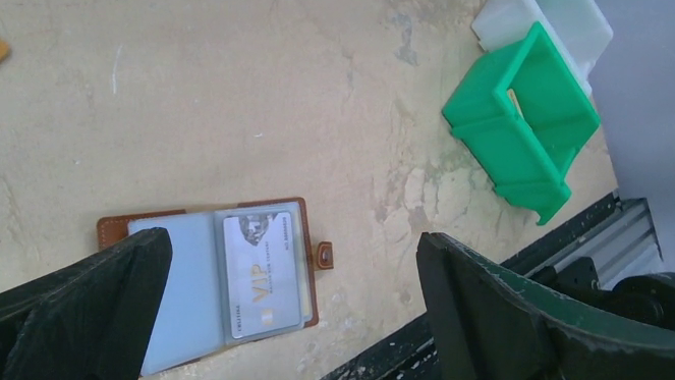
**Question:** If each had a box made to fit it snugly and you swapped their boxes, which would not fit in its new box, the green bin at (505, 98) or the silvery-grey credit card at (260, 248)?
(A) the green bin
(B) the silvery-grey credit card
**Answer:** (A) the green bin

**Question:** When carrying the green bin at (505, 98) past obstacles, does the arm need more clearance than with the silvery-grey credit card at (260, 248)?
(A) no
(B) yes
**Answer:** (B) yes

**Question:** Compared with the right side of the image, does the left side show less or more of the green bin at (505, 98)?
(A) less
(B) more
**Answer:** (A) less

